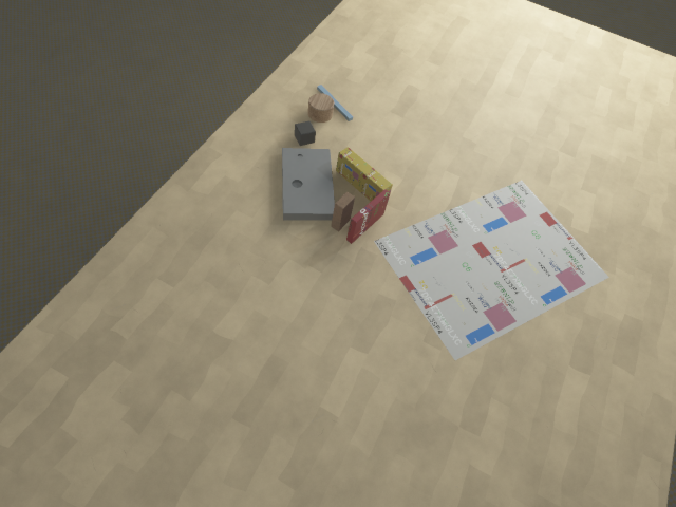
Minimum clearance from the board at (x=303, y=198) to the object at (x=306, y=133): 1.9 centimeters
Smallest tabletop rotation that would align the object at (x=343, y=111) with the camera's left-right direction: 54 deg
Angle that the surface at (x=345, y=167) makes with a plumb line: 1 deg
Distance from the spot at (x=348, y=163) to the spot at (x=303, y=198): 9.0 centimeters
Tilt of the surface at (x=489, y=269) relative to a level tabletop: 0 deg
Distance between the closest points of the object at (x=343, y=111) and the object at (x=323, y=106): 1.2 centimeters
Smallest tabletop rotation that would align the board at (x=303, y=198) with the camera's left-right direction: 86 deg
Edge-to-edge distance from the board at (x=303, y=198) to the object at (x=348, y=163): 0.9 centimeters
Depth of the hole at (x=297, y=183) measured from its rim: 0.6 centimeters
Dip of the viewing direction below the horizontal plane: 57 deg
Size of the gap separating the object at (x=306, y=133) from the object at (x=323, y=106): 2.8 centimeters
